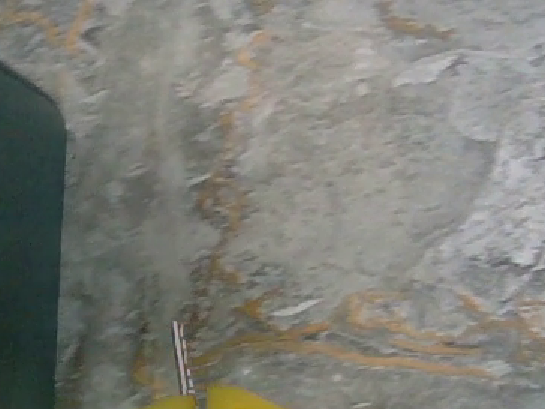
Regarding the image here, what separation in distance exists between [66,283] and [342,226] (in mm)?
60

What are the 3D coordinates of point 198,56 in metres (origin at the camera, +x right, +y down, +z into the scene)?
(-0.016, -0.031, 0.123)

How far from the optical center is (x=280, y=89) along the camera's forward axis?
0.126 meters

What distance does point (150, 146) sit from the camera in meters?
0.122

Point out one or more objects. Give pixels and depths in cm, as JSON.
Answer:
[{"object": "key", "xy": [178, 361], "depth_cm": 12.5}]

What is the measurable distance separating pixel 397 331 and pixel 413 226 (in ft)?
0.076

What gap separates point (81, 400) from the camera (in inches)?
4.80

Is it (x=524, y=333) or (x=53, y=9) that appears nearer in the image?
(x=53, y=9)

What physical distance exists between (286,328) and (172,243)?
0.031 m

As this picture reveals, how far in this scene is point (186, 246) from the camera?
0.408 ft

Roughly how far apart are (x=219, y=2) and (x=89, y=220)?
0.054 meters

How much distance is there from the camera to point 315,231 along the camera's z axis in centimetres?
12.9

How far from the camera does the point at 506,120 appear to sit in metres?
0.135

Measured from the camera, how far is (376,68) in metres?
0.129

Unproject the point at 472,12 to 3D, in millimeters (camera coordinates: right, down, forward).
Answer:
(43, -41, 132)

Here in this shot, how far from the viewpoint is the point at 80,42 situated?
0.389 feet
